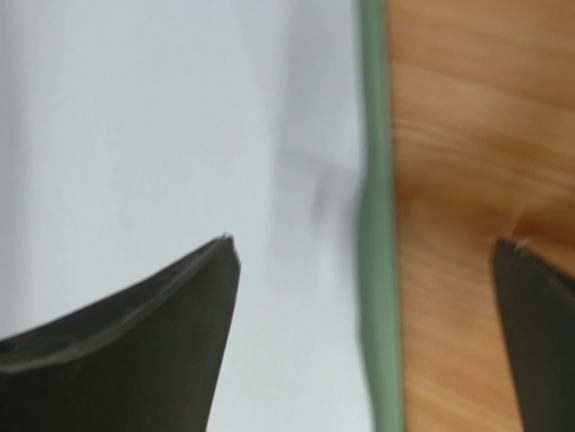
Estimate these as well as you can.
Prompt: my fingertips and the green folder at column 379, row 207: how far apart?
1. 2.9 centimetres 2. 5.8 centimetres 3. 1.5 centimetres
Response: 1.

